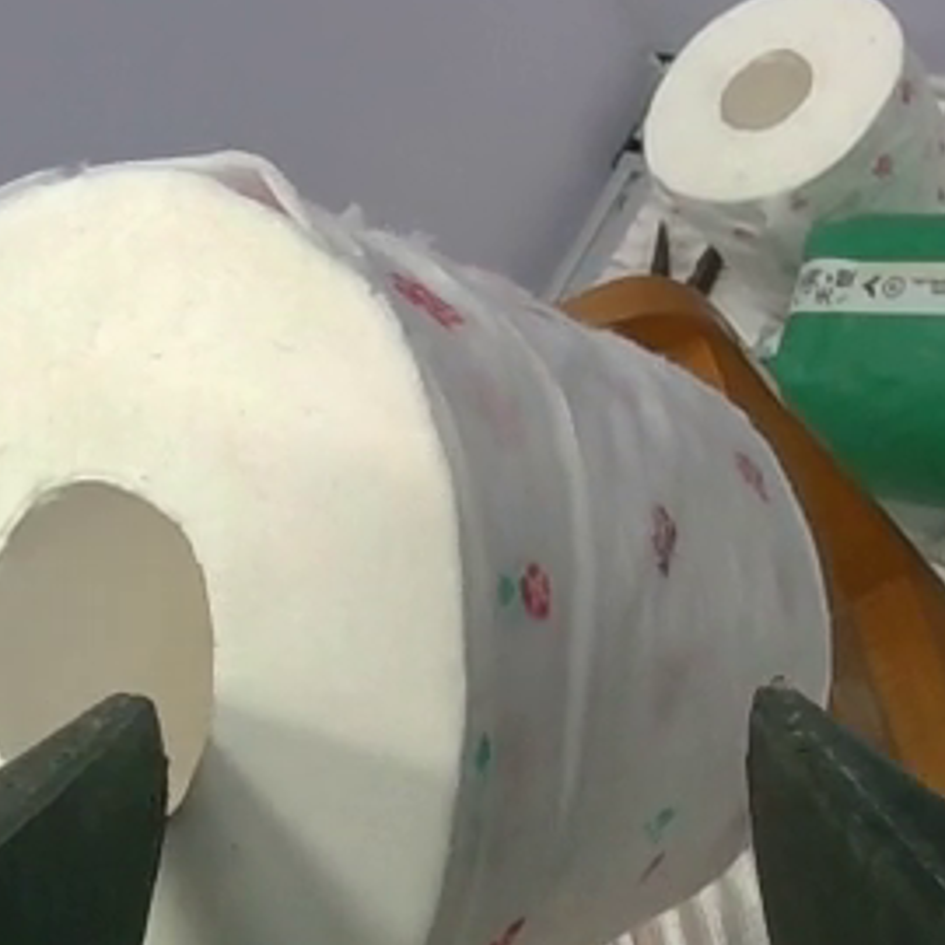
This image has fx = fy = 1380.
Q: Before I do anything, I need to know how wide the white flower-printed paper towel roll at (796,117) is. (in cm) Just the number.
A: 10.5
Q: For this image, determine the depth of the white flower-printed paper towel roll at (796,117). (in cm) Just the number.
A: 53.1
